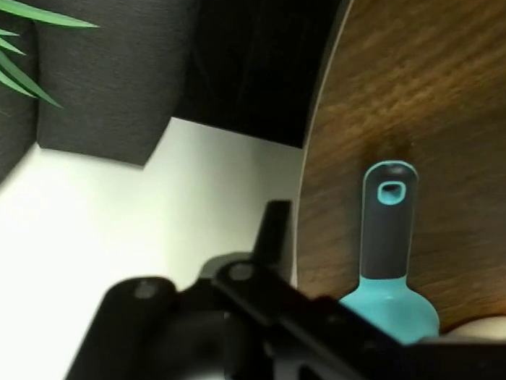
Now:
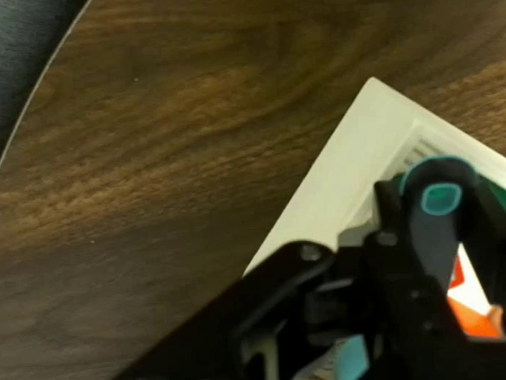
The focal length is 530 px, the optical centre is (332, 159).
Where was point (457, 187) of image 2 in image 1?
moved
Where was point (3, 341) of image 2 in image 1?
[334, 243]
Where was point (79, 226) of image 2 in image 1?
[400, 129]
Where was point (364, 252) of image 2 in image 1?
on the gripper
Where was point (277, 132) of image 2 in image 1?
out of view
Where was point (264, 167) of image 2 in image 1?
out of view
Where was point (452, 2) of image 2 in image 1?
out of view
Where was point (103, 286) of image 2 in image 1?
[422, 185]
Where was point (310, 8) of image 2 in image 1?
out of view
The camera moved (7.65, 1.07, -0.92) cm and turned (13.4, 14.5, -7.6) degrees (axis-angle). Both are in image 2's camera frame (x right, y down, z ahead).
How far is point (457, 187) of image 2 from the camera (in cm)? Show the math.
Same point in image 1: it moved, so can't triangulate
Depth ~ 16.2 cm
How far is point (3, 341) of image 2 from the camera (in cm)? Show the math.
Same point in image 1: (334, 243)
Lens distortion: small
Without the rotation = (334, 243) rotated by (-13.4, -14.5, 7.6) degrees = (171, 373)
Shift in x = 171 - 3 = 168 px
Pixels from centre = 171 - 332 = -161 px
Depth = (focal length * move right - pixels from centre * move ahead) / shift = (530 * 7.65 - (-161) * (-0.92)) / 168 = (4054.5 - 148.12) / 168 = 3906.38 / 168 = 23.3 cm
